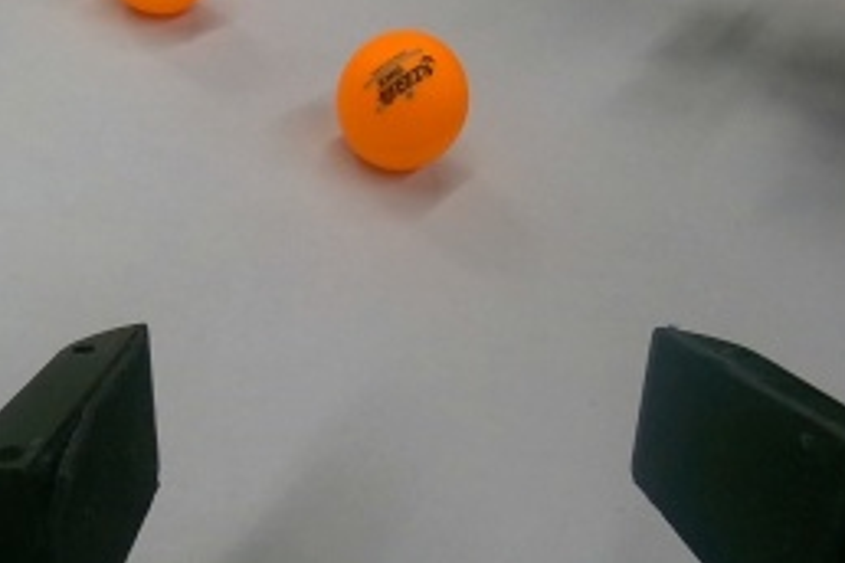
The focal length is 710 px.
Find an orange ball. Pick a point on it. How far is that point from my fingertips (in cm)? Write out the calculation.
Where the fingertips would meet: at (387, 376), depth ≈ 11.2 cm
Orange ball: at (404, 86), depth ≈ 19.8 cm
Forward = object depth - fingertip depth = 19.8 - 11.2 = 8.6 cm
Right of the fingertips ≈ 1.2 cm
Down from the fingertips ≈ -7.9 cm
Total distance = √(forward² + right² + down²) = √(8.6² + 1.2² + (-7.9)²) = 11.7 cm
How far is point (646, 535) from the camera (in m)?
0.16
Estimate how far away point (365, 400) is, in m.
0.17
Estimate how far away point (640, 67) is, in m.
0.30
